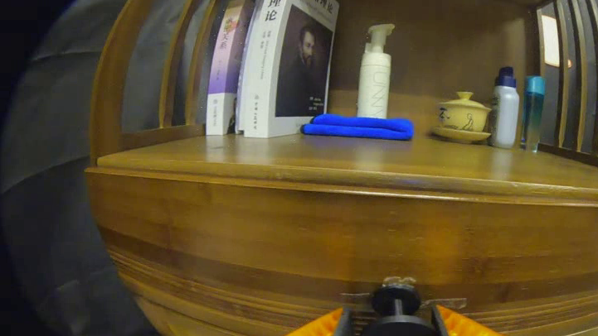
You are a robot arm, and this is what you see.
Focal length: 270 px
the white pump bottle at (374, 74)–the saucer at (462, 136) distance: 158 mm
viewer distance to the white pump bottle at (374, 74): 354 mm
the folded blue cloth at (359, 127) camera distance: 328 mm
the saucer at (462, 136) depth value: 316 mm
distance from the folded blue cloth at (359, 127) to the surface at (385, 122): 33 mm
